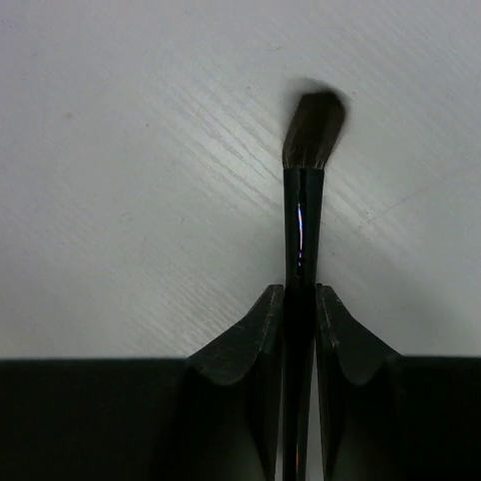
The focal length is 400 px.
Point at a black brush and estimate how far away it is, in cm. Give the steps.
Position in the image: (317, 122)
Edge pixels: (283, 403), (319, 91)
Apparent size = √((319 - 283)² + (403 - 91)²) = 314 px
Real size ≈ 11.9 cm
Depth = focal length × real size / apparent size = 400 × 11.9 / 314 = 15.2 cm
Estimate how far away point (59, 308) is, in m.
0.149
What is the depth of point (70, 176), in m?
0.150
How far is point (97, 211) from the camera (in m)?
0.150
